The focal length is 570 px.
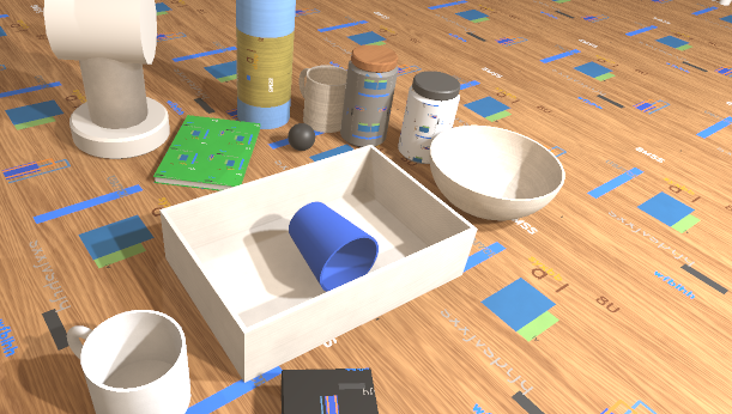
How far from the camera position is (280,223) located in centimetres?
74.0

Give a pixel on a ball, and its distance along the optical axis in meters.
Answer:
[301,137], 0.855 meters

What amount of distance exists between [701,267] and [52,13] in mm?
897

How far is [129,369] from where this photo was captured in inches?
21.25

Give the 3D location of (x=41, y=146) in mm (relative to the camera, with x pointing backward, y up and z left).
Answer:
(-807, 89, 477)

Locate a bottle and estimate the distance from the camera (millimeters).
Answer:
[265,29], 817 millimeters

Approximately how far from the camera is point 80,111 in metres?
0.829

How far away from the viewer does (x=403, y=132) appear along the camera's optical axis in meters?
0.887

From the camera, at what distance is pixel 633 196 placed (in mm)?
900

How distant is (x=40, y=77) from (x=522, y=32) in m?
1.062

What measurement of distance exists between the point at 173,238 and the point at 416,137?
40.8 centimetres

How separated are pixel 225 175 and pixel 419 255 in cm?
32.2

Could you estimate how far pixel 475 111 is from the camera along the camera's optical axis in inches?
41.57

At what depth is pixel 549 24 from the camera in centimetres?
147.3

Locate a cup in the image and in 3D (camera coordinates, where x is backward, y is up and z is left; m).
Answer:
(325,238), at (-0.621, -0.035, 0.045)

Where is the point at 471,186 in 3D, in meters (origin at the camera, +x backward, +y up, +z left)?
(-0.861, 0.031, -0.155)

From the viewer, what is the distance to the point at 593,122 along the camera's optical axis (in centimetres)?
107.8

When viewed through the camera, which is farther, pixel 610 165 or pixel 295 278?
pixel 610 165

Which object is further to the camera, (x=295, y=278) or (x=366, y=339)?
(x=295, y=278)

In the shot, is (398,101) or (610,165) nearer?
(610,165)
